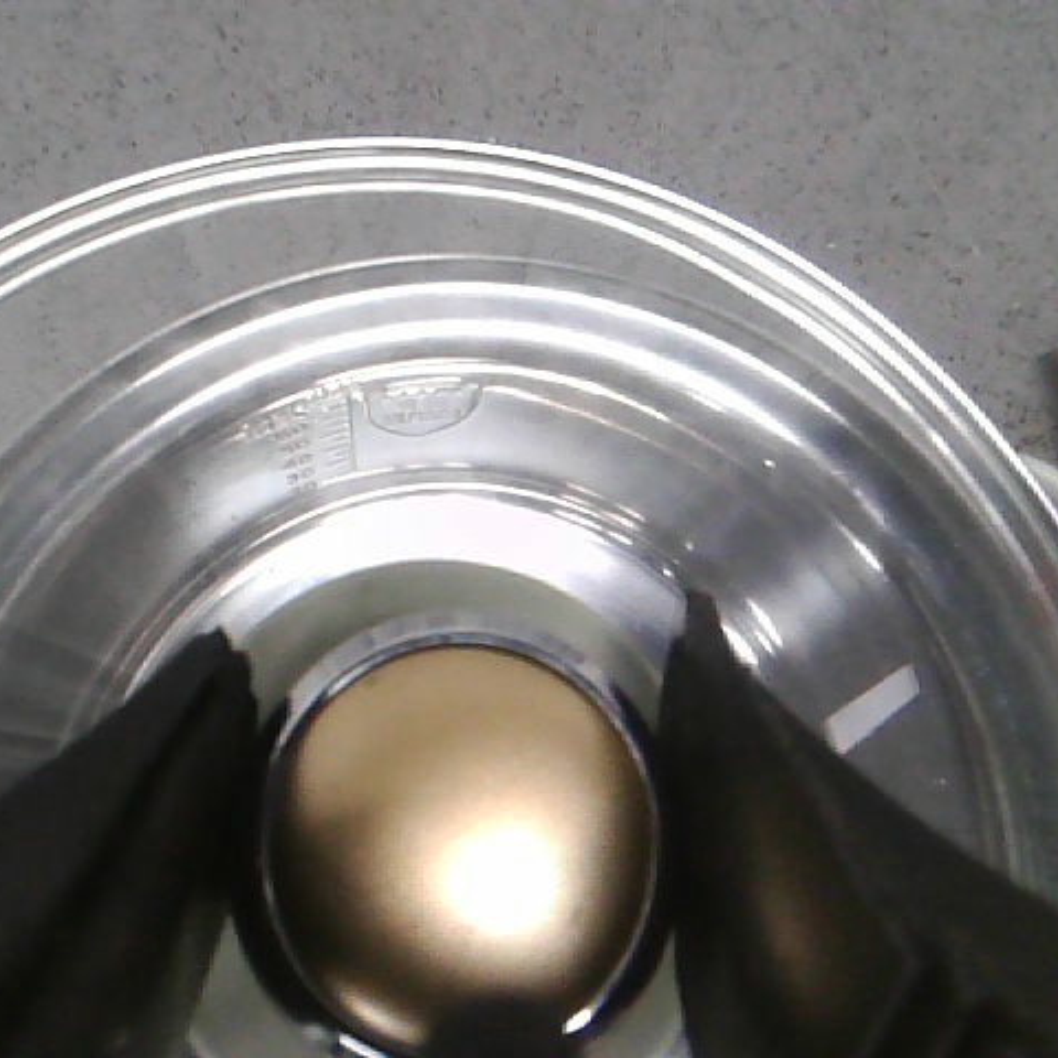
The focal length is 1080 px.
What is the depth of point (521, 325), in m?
0.177
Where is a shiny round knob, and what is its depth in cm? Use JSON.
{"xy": [461, 847], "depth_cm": 9.9}
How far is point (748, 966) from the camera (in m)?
0.092
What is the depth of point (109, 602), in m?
0.177
